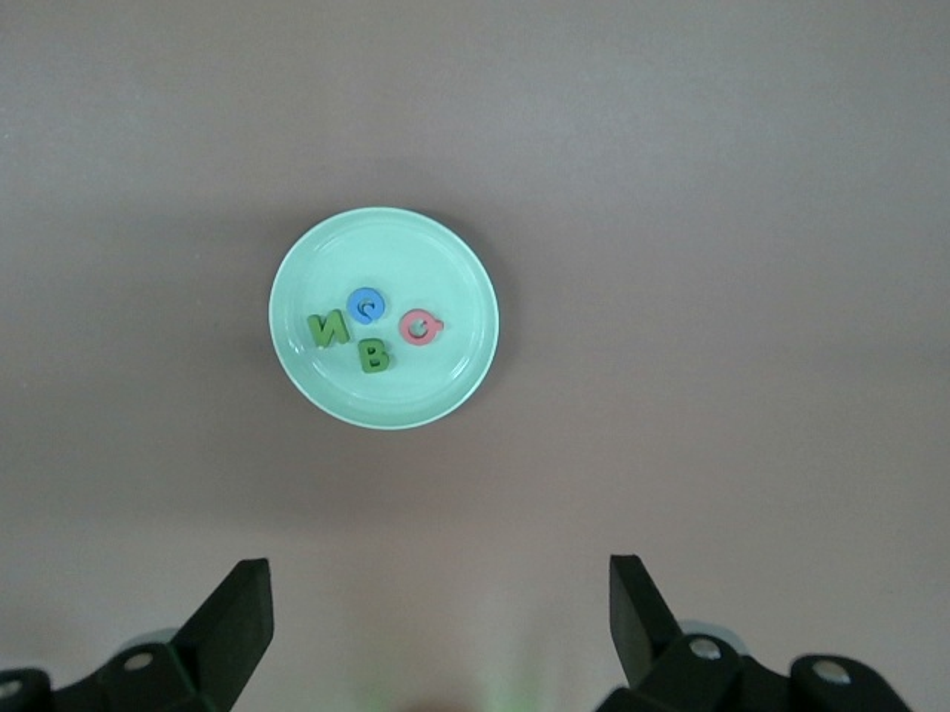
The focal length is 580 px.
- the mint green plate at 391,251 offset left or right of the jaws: 6.2 cm left
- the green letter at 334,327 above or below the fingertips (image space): above
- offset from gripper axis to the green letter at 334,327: 11.4 cm left, 4.7 cm up
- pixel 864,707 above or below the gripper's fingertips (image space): below
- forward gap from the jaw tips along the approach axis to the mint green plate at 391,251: 35.1 cm
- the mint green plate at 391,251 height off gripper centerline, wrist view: 11.3 cm up
